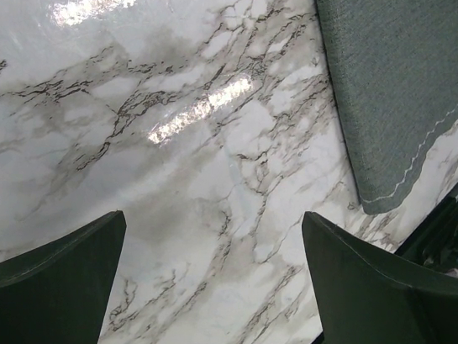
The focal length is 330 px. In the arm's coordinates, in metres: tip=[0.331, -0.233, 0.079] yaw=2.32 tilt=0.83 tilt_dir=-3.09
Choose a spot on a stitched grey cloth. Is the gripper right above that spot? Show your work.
Stitched grey cloth: at (404, 39)
Spot straight below the gripper: (157, 187)
Gap right in the image ~ 0.247 m
Gap up in the image ~ 0.100 m
Image right, in the arm's axes = (cos(yaw), sin(yaw)) = (cos(2.32), sin(2.32)) = (-0.681, 0.732)
Image up, in the arm's axes = (-sin(yaw), cos(yaw)) = (-0.732, -0.681)
Move = gap right * image right + gap up * image up = 0.247 * (-0.681, 0.732) + 0.100 * (-0.732, -0.681) = (-0.241, 0.113) m
Target = tip + move = (0.331, -0.233) + (-0.241, 0.113) = (0.090, -0.120) m
Distance to move = sqrt((-0.241)**2 + 0.113**2) = 0.266 m
Lined up (within 0.02 m)? 0.266 >= 0.02, so no
